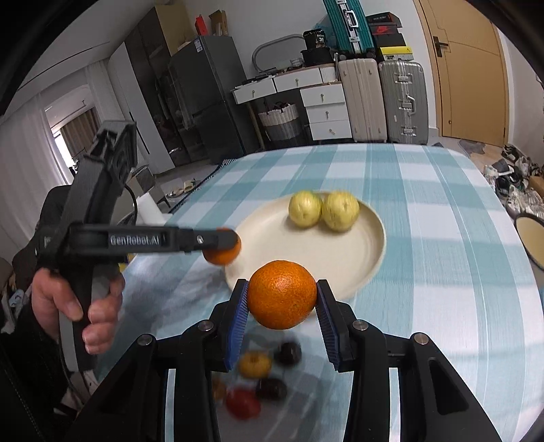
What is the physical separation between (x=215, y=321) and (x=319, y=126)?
6.517 feet

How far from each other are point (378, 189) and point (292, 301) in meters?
0.305

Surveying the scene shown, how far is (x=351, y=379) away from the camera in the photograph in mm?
143

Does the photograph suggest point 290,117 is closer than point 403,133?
No

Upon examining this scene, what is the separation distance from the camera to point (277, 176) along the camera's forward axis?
0.475 metres

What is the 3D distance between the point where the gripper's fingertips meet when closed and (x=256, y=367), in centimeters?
8.5

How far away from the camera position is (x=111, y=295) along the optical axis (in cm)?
14.6

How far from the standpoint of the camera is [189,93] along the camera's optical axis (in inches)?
73.55

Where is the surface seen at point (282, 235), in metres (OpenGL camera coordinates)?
(0.000, -0.001, -0.303)

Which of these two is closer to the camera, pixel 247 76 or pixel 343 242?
pixel 343 242

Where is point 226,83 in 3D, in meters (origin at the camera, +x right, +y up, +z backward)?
(-0.584, 1.593, -1.708)

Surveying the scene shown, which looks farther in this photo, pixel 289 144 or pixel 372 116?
pixel 289 144

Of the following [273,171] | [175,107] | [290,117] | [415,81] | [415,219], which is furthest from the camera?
[175,107]

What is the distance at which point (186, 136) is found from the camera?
100.48 inches

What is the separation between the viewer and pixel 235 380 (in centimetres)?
16.3

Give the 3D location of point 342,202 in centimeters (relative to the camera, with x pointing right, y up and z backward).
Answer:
(7.6, 4.1, -25.2)

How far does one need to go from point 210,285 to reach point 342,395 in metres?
0.216

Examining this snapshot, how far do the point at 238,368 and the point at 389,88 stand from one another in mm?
1862

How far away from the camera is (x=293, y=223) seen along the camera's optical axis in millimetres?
316

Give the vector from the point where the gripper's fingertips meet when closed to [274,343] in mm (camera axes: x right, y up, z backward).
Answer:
(-8, -72, -61)

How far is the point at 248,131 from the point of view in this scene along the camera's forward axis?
83.01 inches

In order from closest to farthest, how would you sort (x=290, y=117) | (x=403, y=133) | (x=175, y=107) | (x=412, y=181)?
(x=412, y=181), (x=403, y=133), (x=290, y=117), (x=175, y=107)

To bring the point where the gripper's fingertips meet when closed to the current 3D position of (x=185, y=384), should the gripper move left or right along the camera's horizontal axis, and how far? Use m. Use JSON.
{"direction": "left", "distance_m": 0.029}

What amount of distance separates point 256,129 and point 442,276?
7.567ft

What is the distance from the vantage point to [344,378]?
0.146 meters

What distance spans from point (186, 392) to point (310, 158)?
529 mm

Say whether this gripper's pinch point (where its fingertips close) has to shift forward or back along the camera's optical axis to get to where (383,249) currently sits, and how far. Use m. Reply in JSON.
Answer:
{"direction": "forward", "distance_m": 0.077}
